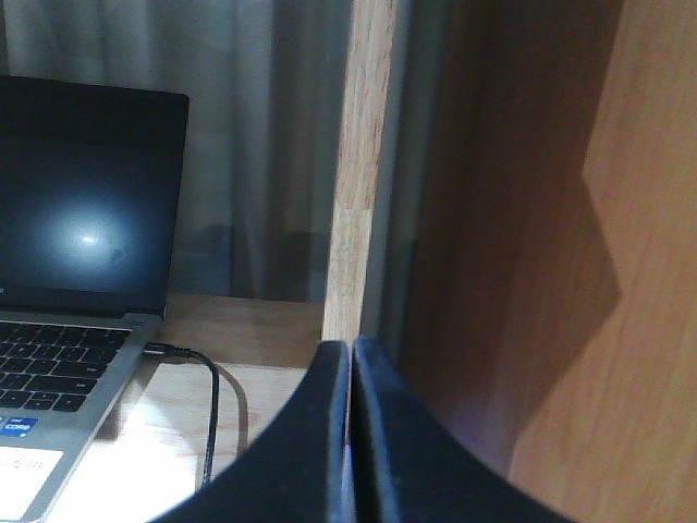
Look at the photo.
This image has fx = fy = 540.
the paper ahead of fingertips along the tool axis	15.0 centimeters
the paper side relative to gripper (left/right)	left
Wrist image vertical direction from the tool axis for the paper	down
